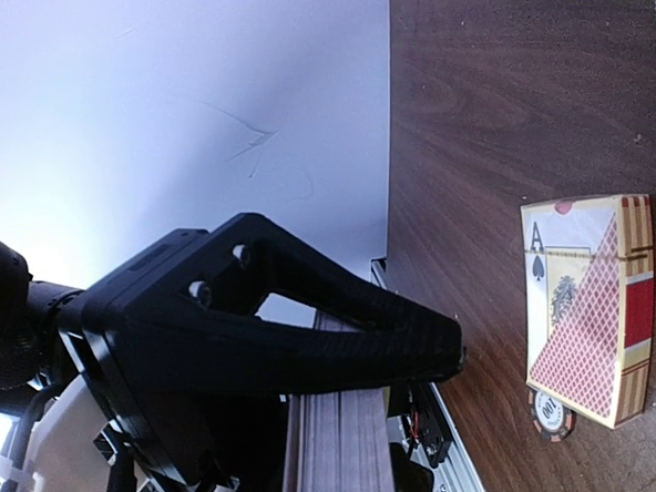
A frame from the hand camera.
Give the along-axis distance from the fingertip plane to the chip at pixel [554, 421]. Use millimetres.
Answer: Approximately 59 millimetres.
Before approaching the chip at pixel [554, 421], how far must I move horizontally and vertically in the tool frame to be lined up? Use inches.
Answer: Move 4.6 inches to the right and 2.5 inches down.
